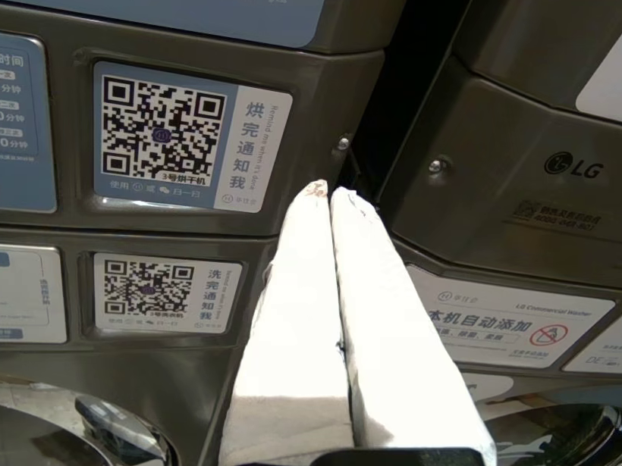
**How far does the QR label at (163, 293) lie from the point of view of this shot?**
363 mm

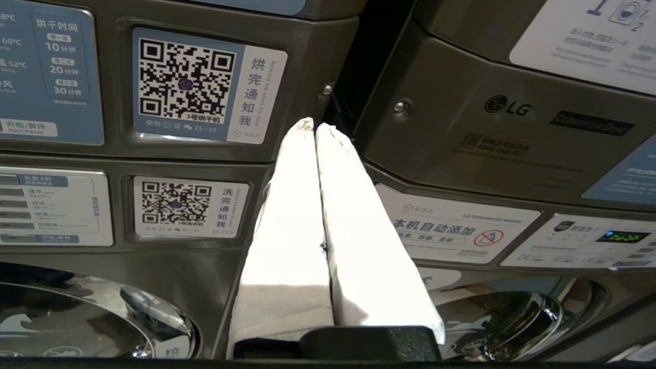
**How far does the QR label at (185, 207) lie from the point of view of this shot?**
361 mm

